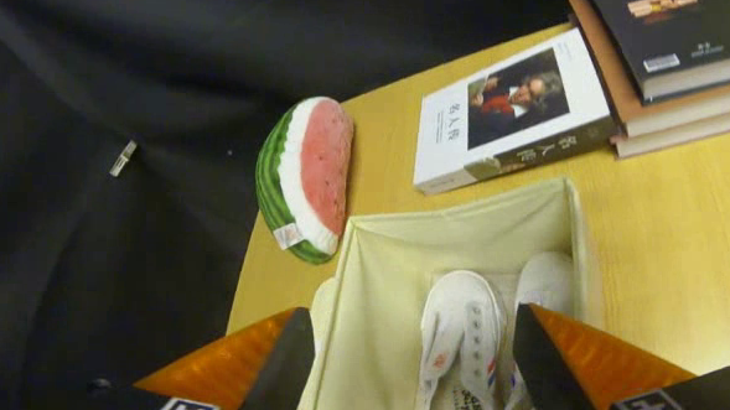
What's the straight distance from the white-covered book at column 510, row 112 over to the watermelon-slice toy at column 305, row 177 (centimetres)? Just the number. 29.3
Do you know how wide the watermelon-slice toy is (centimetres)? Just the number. 14.0
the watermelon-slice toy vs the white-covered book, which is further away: watermelon-slice toy
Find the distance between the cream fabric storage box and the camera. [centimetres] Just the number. 35.9
